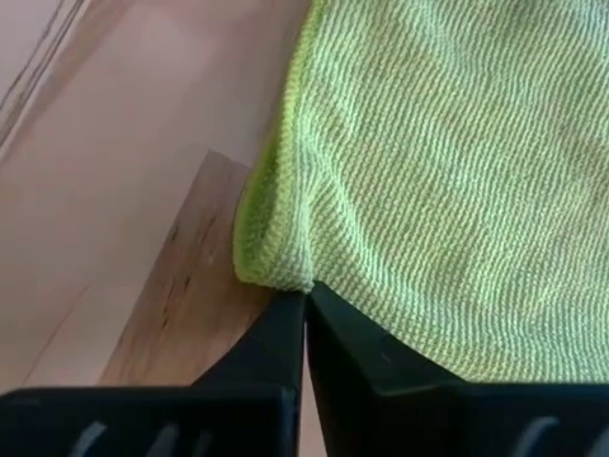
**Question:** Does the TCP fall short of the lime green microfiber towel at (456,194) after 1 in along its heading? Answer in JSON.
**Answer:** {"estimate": false}

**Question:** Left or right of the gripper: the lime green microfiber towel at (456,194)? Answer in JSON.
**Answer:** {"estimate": "right"}

